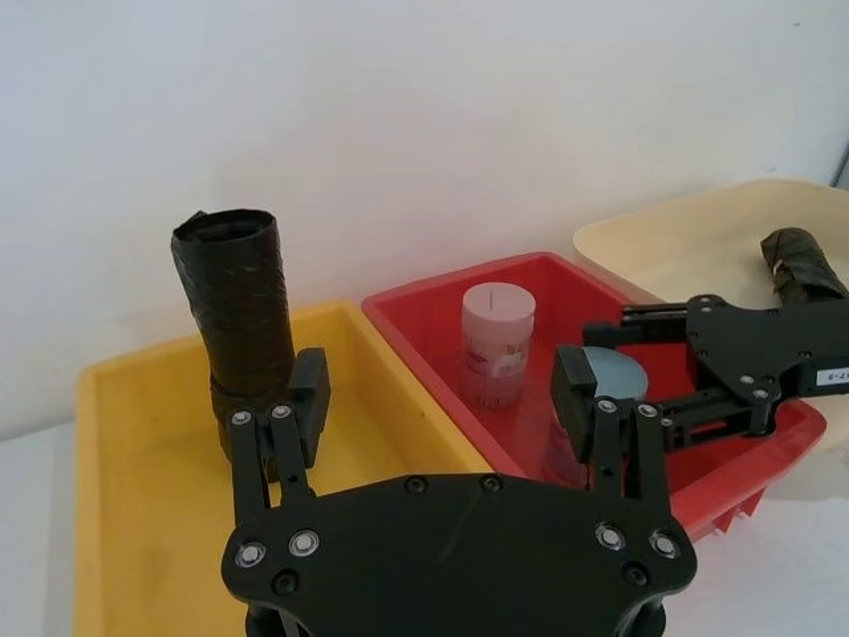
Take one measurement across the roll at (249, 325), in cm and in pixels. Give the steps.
Real span ≈ 4.4 cm
Endpoints: (203, 338), (288, 316)
Span in pixels = sqrt((288 - 203)^2 + (338 - 316)^2) = 88 px
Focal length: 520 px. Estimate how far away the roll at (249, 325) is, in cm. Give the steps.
Depth = focal length * real span / span in pixels = 520 * 4.4 / 88 = 26.0 cm
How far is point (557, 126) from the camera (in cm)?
46.5
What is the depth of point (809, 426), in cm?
28.7
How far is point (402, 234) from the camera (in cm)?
42.9
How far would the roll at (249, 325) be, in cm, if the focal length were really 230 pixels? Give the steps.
Depth = focal length * real span / span in pixels = 230 * 4.4 / 88 = 11.5 cm
